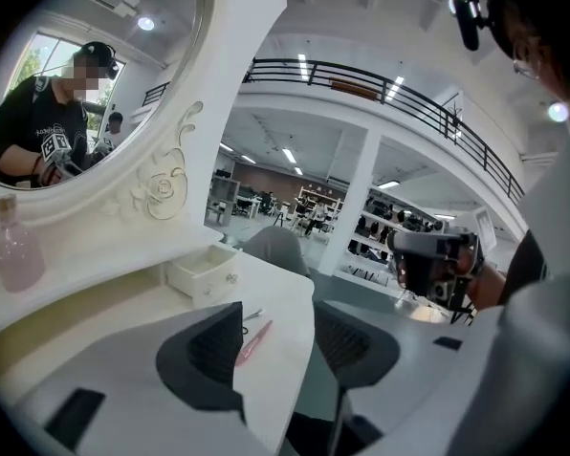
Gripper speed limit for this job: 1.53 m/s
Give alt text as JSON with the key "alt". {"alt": "Wide-angle view past gripper jaws of a white dressing table with a mirror and an open drawer in a large room"}
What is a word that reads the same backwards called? A word that reads the same backwards is called a palindrome.
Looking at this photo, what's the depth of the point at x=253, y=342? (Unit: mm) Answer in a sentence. The point at x=253, y=342 lies at roughly 201 millimeters from the camera.
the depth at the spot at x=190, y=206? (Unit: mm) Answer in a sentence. The spot at x=190, y=206 is at a depth of 425 millimeters.
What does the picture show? A two-jawed gripper is held over a white dressing table with a mirror and a small open drawer, in a large room with a railed upper level.
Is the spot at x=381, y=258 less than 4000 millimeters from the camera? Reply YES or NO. YES
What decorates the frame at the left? a carved flower with leafy scrolls
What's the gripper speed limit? The gripper speed limit is 1.53 m/s.
